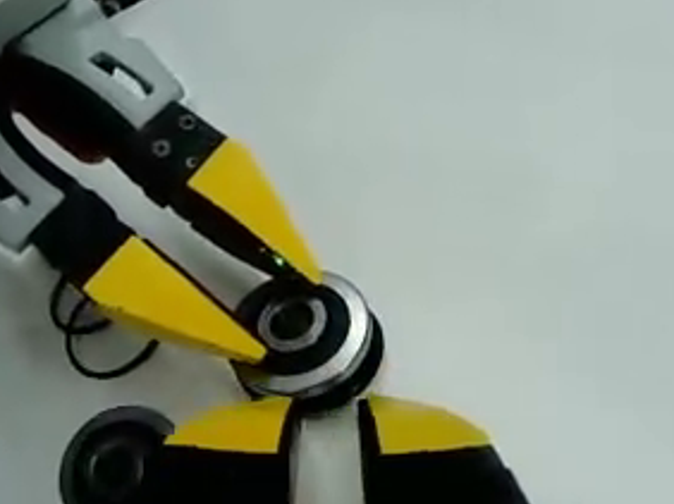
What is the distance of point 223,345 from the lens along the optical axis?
125 millimetres

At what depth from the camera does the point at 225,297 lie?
0.18 meters

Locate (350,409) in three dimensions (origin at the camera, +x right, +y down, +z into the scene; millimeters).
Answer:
(4, 45, 138)

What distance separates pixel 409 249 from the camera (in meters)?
0.17

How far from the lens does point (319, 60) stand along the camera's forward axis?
288mm

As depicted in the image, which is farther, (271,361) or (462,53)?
(462,53)

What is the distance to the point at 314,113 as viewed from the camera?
0.812 ft

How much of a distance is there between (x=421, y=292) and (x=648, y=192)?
0.308ft

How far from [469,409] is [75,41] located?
157mm

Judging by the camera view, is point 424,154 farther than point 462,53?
No

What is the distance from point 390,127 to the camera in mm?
225

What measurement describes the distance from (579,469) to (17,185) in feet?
0.54

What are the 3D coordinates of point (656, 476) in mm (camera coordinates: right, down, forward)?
(80, 61, 101)

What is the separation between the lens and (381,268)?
17.1 centimetres

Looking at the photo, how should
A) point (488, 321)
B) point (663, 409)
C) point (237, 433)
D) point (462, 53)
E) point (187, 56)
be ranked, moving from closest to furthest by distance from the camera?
point (237, 433) < point (663, 409) < point (488, 321) < point (462, 53) < point (187, 56)

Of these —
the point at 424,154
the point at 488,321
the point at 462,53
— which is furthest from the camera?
the point at 462,53

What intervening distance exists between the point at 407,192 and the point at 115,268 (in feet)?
0.37

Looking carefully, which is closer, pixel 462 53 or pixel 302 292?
pixel 302 292

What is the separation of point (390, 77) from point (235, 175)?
14.9cm

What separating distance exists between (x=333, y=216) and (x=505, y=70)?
0.411 feet

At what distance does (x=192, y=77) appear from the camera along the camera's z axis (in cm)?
31.6

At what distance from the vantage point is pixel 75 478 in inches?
4.53

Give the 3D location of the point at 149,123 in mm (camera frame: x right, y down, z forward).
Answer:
(-54, -36, 137)
